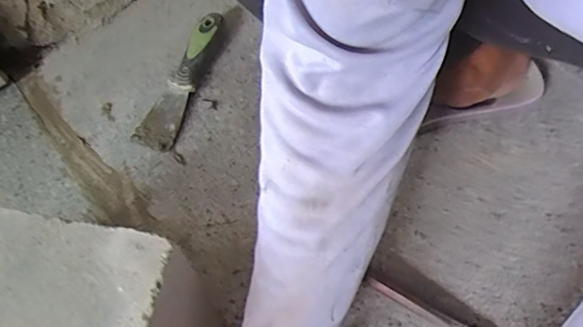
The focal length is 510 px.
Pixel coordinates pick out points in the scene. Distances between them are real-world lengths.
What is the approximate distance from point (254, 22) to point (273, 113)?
354 mm

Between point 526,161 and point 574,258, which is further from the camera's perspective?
point 526,161

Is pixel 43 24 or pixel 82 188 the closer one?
pixel 82 188

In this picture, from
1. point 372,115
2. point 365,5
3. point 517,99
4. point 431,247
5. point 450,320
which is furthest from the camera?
point 517,99

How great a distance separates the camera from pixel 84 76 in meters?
0.595

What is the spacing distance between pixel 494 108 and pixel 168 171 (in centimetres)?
35.5

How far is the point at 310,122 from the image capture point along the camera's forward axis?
11.33 inches

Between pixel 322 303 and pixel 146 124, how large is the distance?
0.325 m

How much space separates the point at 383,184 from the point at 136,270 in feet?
0.490

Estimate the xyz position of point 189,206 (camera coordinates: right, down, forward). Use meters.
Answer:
(-0.103, 0.044, 0.512)

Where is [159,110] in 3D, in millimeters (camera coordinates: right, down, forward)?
(-145, -59, 564)

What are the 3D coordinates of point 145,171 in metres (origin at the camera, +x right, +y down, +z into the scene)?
(-0.153, 0.009, 0.534)

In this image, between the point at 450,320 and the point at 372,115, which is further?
the point at 450,320

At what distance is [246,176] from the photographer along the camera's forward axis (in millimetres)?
527

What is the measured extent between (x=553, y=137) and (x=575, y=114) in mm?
40

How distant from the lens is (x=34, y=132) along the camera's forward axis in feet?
1.833

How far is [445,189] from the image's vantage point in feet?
1.684

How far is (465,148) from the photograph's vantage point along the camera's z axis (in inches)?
21.11

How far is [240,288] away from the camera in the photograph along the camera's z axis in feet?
1.558

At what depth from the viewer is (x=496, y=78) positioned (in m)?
0.517

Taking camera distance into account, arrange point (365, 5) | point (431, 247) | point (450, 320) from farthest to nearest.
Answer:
point (431, 247), point (450, 320), point (365, 5)

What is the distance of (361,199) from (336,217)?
0.018 m

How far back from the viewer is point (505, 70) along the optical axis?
1.694 ft
